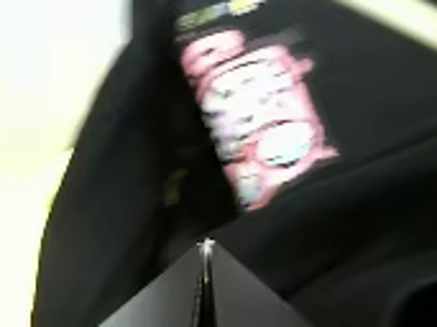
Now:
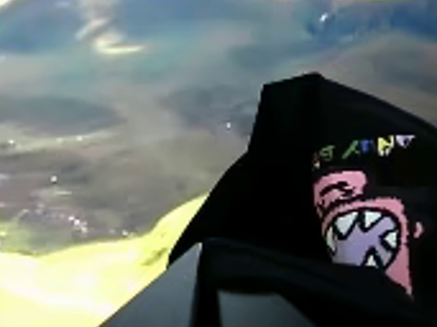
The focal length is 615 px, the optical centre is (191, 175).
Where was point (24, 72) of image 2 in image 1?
out of view
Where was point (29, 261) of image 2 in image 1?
out of view
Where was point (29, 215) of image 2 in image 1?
out of view
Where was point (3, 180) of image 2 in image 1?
out of view
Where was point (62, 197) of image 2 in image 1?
out of view
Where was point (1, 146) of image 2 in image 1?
out of view
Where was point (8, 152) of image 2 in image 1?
out of view
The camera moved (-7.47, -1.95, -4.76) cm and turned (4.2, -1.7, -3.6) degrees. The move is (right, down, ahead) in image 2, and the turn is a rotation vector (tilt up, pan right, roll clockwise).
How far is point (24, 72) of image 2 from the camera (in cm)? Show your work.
In image 1: out of view, so can't triangulate
Estimated depth: about 41.0 cm
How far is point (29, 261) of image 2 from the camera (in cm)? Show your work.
In image 1: out of view, so can't triangulate
Estimated depth: about 42.4 cm
